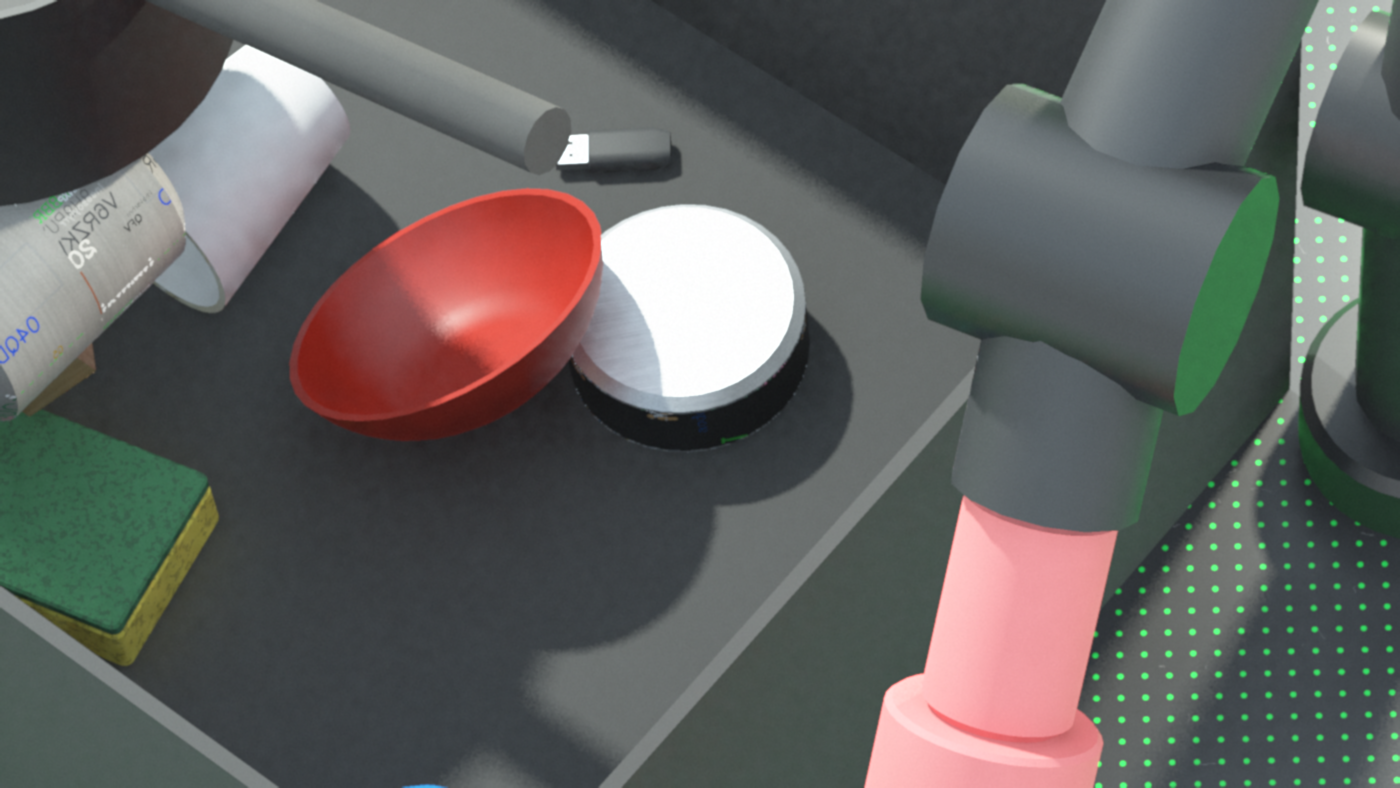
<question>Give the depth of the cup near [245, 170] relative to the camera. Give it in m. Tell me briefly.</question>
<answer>1.85 m, roughly.</answer>
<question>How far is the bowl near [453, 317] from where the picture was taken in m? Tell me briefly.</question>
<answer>It's about 1.87 m away.</answer>
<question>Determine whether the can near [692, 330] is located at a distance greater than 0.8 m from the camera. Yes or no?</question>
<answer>Yes</answer>
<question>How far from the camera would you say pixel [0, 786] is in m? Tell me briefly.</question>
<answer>Pixel [0, 786] sits about 1.75 m away.</answer>
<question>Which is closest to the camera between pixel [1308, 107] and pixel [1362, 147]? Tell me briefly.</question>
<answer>Pixel [1362, 147], it seems.</answer>
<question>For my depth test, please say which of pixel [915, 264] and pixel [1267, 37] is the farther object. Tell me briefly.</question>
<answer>Probably pixel [915, 264].</answer>
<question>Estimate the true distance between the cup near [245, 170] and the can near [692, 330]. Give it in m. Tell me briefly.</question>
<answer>Roughly 0.17 m.</answer>
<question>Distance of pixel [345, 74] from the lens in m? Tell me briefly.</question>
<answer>The depth is 1.64 m.</answer>
